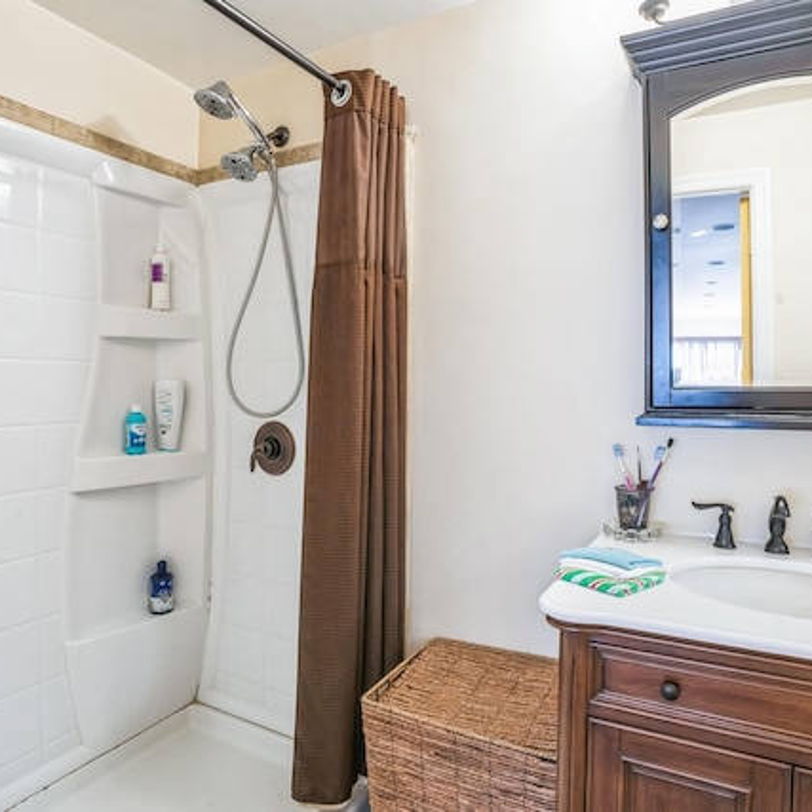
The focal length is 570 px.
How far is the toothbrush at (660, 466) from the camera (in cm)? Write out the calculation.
Edges: (671, 437), (647, 487)
Real size parallel to the image plane ≈ 13.3 cm
Size in the image = sqrt((671 - 647)^2 + (487 - 437)^2) = 55 px
Depth = focal length * real size / size in the image = 570 * 13.3 / 55 = 137.8 cm
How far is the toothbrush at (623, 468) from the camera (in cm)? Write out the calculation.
Edges: (614, 443), (632, 489)
Real size parallel to the image plane ≈ 12.3 cm
Size in the image = sqrt((632 - 614)^2 + (489 - 443)^2) = 49 px
Depth = focal length * real size / size in the image = 570 * 12.3 / 49 = 143.1 cm
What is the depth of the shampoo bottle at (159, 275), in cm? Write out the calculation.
Edges: (160, 246), (160, 311)
Real size parallel to the image plane ≈ 21.5 cm
Size in the image = 311 - 246 = 65 px
Depth = focal length * real size / size in the image = 570 * 21.5 / 65 = 188.5 cm
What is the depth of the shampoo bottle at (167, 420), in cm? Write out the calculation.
Edges: (169, 379), (169, 452)
Real size parallel to the image plane ≈ 24.5 cm
Size in the image = 452 - 379 = 73 px
Depth = focal length * real size / size in the image = 570 * 24.5 / 73 = 191.3 cm
